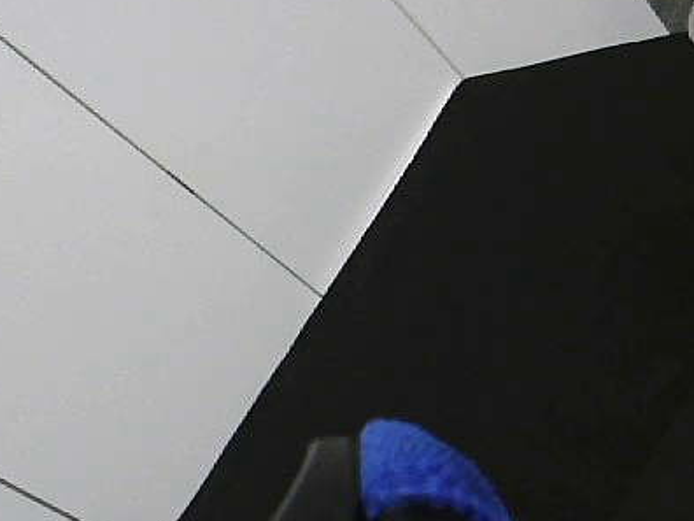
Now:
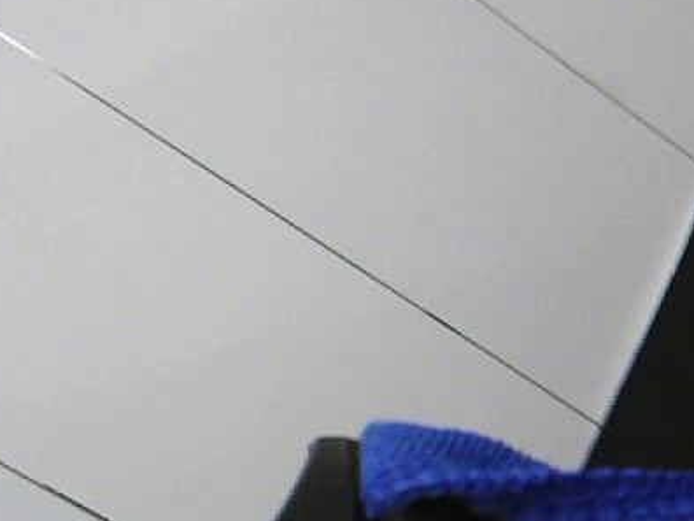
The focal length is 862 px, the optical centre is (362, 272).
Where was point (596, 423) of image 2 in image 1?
[326, 302]
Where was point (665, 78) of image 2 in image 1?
out of view
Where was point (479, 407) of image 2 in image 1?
[214, 278]
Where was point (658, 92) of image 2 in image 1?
out of view
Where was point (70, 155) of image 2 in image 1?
out of view
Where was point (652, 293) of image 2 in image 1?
[393, 184]
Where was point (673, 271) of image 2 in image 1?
[415, 165]
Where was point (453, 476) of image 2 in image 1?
on the gripper
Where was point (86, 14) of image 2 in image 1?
out of view
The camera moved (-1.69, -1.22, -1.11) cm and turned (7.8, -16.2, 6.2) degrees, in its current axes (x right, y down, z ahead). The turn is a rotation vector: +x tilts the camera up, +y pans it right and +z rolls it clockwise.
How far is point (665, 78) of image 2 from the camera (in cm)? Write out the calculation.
Same point in image 1: out of view, so can't triangulate
Depth by eye ≈ 127.1 cm
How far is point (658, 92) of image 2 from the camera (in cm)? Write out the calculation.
Same point in image 1: out of view, so can't triangulate
Depth by eye ≈ 126.5 cm
